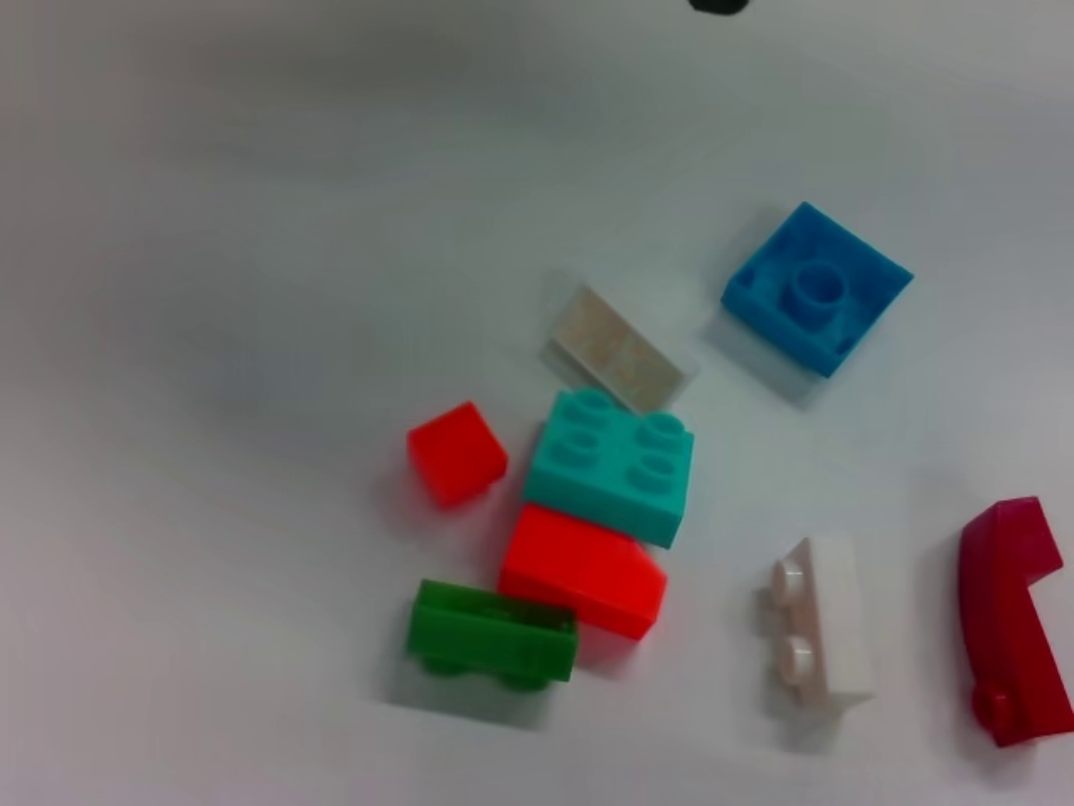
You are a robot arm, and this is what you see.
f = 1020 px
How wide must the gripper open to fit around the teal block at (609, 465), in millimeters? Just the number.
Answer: 30
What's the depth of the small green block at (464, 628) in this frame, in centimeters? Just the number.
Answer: 19.0
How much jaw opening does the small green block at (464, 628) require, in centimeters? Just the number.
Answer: 1.6
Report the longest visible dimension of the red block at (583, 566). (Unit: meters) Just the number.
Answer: 0.031
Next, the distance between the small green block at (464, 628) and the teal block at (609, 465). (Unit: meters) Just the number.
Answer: 0.043
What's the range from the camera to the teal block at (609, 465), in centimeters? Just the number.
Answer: 20.3
